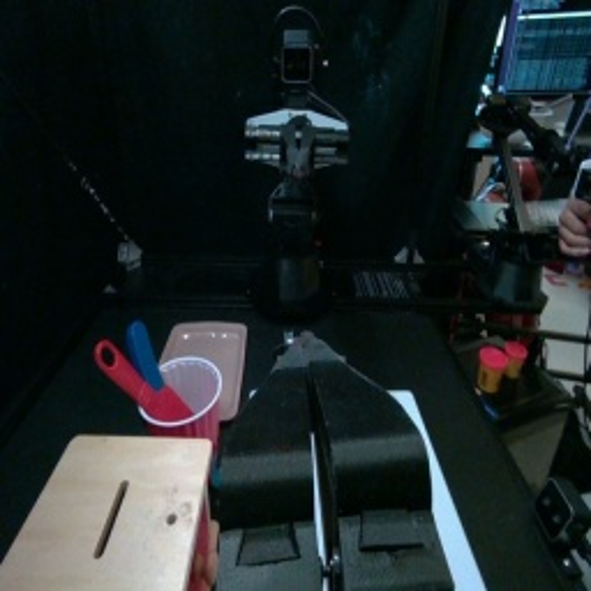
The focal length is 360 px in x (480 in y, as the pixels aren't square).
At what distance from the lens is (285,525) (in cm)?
6.7

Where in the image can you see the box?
(111, 525)

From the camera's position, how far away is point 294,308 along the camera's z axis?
66.4cm
